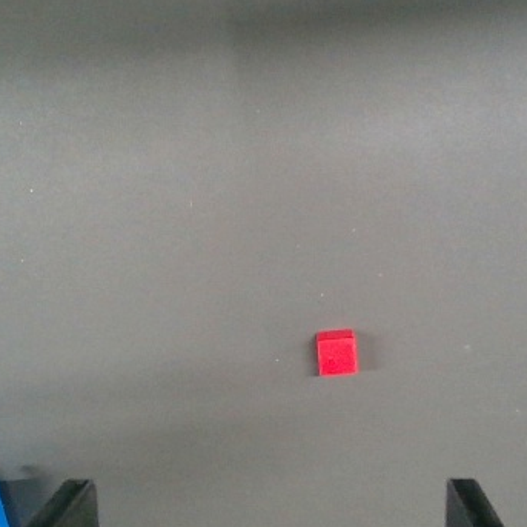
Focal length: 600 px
**Question:** will need to grip the red cube at pixel (334,343), how wide is it
**Answer:** about 0.037 metres

